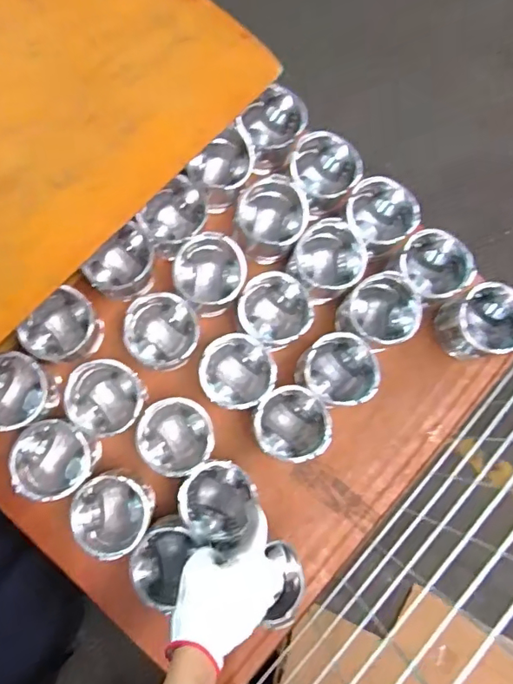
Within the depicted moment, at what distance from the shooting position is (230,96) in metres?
0.649

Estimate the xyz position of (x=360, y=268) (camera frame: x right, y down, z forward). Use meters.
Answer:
(0.134, -0.095, 0.666)

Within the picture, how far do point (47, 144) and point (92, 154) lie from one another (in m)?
0.058

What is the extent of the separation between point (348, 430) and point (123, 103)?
0.518 m

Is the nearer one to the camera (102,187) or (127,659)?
(102,187)

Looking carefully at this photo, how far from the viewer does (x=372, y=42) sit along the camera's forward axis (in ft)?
5.448

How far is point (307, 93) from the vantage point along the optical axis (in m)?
1.784

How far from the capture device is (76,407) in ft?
1.961

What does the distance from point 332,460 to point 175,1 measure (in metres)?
0.658

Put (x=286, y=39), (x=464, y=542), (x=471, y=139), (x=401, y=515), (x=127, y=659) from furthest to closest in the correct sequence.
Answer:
(x=471, y=139), (x=286, y=39), (x=127, y=659), (x=401, y=515), (x=464, y=542)

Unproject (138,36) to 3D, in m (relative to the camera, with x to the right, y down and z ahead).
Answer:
(-0.157, -0.406, 0.668)

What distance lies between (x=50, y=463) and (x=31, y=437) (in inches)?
2.23

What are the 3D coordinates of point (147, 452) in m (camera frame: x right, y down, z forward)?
(-0.131, 0.132, 0.599)

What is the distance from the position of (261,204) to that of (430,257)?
240 millimetres

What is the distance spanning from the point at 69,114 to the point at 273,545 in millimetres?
576

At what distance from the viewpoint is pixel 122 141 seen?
62.4cm

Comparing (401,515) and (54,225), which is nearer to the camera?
(54,225)

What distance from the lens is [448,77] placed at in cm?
178.0

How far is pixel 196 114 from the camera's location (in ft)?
2.102

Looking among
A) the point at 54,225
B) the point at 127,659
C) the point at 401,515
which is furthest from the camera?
the point at 127,659

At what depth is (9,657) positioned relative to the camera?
1.588ft

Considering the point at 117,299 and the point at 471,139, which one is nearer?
the point at 117,299

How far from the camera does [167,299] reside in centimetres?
62.9
